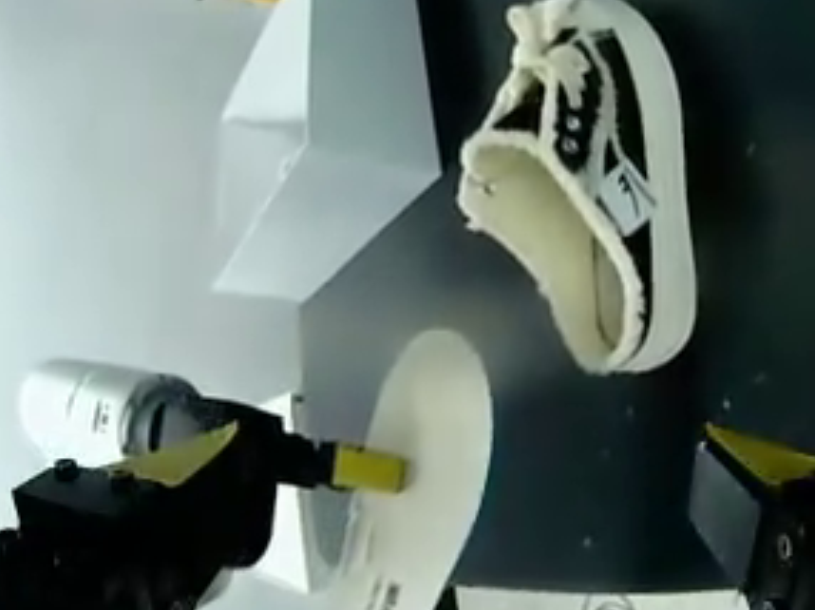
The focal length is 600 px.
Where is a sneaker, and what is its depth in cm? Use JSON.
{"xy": [571, 166], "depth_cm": 30.9}
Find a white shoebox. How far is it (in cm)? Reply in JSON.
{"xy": [331, 149], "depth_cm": 51.7}
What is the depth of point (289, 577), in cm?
115.8
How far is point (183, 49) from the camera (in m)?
1.747
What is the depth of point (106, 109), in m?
1.551
